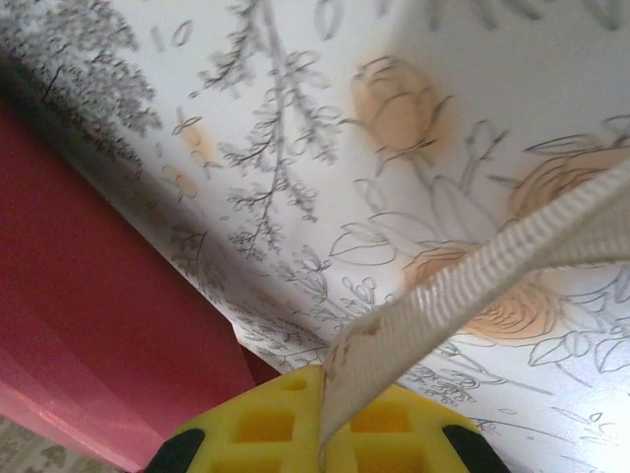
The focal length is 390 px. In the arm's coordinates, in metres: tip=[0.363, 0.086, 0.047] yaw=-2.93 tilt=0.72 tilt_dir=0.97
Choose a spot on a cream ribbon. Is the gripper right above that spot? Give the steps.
Cream ribbon: pixel (583, 229)
Where the gripper would land: (389, 270)
Gap right in the image: about 0.033 m
Gap up in the image: about 0.042 m
Image right, in the arm's axes = (cos(yaw), sin(yaw)) = (cos(-2.93), sin(-2.93)) = (-0.978, -0.210)
Image up, in the arm's axes = (-sin(yaw), cos(yaw)) = (0.210, -0.978)
Move = gap right * image right + gap up * image up = 0.033 * (-0.978, -0.210) + 0.042 * (0.210, -0.978) = (-0.023, -0.048) m
Goal = tip + move = (0.363, 0.086) + (-0.023, -0.048) = (0.340, 0.038) m
Length of the move = sqrt((-0.023)^2 + (-0.048)^2) = 0.053 m
Lined up (within 0.02 m)? 0.053 >= 0.02, so no
